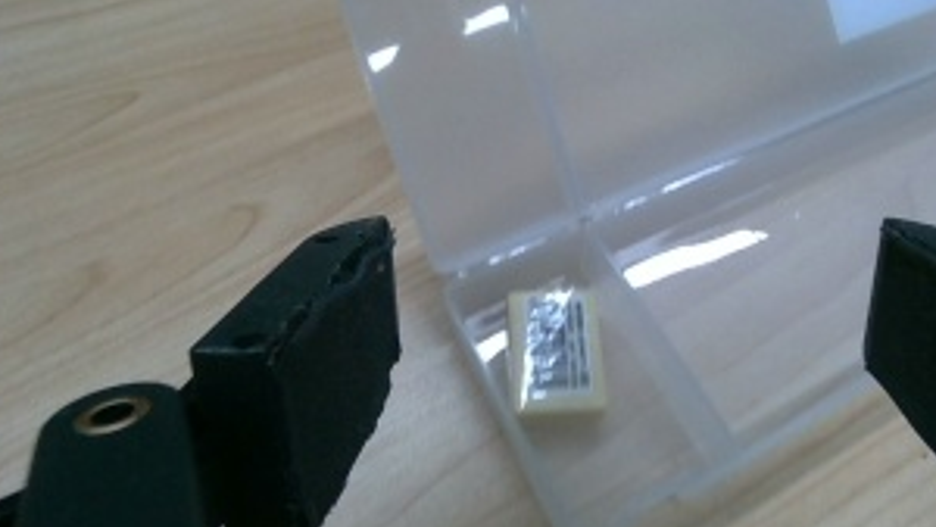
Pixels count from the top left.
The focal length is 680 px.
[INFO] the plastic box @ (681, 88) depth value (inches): 7.7
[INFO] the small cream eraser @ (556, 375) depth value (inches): 6.6
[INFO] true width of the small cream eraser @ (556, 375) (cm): 2.3
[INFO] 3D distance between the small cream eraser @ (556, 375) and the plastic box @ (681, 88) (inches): 3.5
